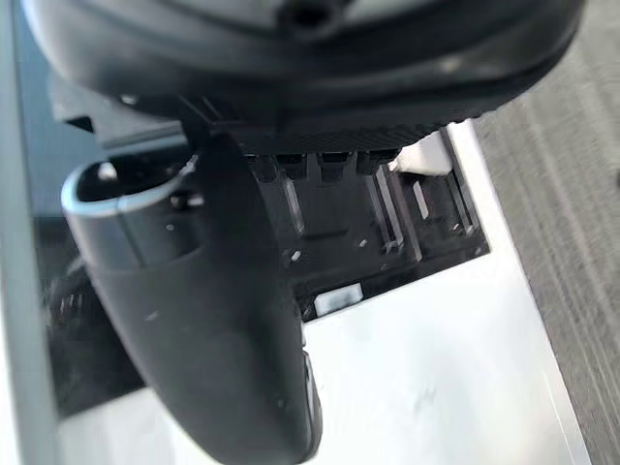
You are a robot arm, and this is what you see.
the point at (177,419) further than 8 centimetres from cam
Answer: no
Verify: the point at (332,65) has smaller depth from the camera than the point at (457,262).
Answer: yes
Which of the point at (358,347) and the point at (15,318) is at the greater distance from the camera?
Answer: the point at (358,347)
Which sits in front relative to the camera, the point at (201,27) or the point at (404,165)?
Answer: the point at (201,27)
Q: distance between the point at (404,165) and the point at (177,419)?
Answer: 38.4 centimetres
